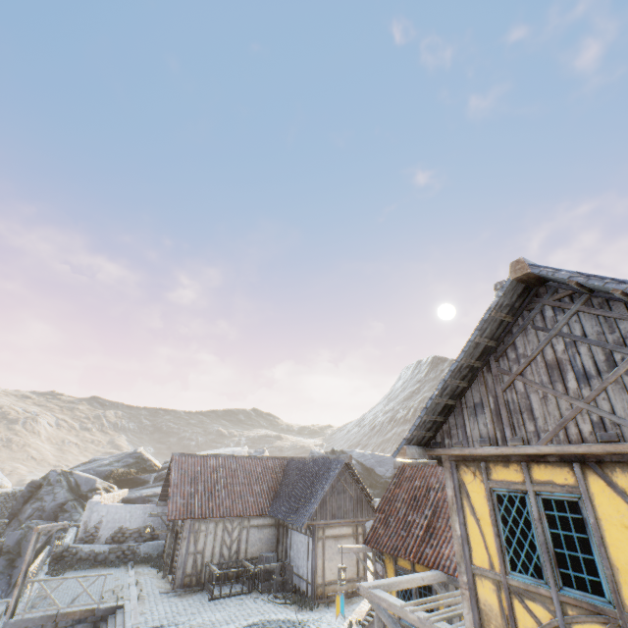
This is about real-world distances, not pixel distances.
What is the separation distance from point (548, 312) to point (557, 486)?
2807 mm

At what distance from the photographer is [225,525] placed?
16.9 metres

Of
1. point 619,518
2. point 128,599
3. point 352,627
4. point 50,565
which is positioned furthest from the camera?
point 50,565

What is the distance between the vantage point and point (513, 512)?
5.46m

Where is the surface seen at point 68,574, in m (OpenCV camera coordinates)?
(-13.14, 13.92, 16.78)

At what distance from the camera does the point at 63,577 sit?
42.7 ft

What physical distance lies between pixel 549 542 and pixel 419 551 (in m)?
6.66

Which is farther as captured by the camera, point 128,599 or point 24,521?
point 24,521

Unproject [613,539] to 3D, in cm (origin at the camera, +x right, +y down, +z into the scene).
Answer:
(412, 310, 432)

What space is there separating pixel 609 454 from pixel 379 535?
9.82 meters

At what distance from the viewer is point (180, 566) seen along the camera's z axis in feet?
50.4

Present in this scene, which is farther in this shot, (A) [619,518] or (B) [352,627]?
(B) [352,627]

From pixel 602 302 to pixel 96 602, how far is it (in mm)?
20149

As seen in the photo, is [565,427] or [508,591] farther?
[508,591]

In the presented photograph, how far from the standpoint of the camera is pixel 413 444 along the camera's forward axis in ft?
22.6

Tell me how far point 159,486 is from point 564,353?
123 feet

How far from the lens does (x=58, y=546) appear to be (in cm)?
1393

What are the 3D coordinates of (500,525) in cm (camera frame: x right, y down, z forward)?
(333, 376, 559)

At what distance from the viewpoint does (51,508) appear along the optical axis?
24609mm

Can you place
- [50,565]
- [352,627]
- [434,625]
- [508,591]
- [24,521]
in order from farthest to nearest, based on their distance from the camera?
[24,521], [50,565], [352,627], [434,625], [508,591]

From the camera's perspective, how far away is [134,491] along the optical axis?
31.0m

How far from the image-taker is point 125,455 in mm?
34688

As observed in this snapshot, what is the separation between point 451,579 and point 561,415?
7.10m
